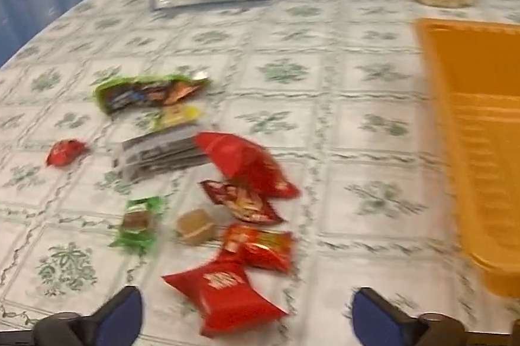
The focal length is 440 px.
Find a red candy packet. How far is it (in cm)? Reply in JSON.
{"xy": [242, 160], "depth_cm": 27.4}
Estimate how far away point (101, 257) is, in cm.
28.6
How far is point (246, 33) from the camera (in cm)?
51.1
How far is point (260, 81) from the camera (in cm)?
42.8
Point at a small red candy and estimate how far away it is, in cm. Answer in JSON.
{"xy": [65, 152], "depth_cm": 36.6}
